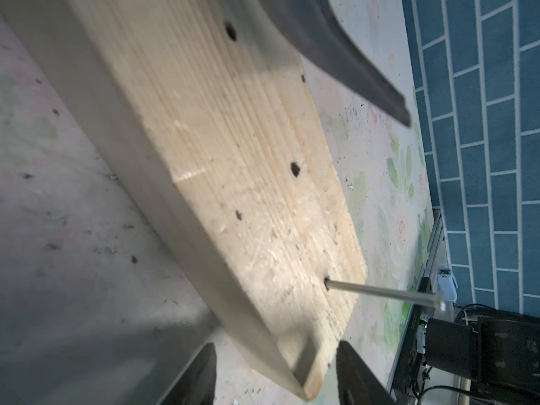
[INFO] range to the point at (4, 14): 69 mm
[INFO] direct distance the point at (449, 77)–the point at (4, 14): 569 mm
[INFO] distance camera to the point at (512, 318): 508 mm
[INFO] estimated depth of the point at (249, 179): 81 mm
